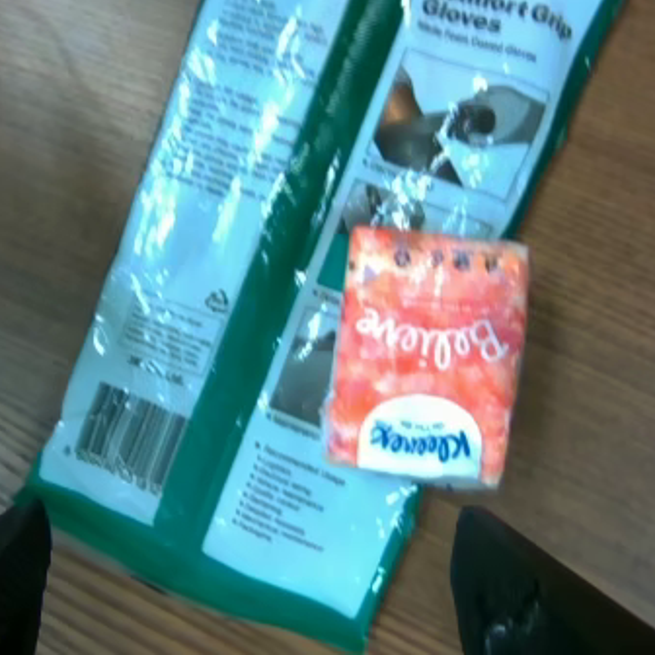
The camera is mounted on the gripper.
From the image, the width of the red packet is estimated at 5.3 cm.
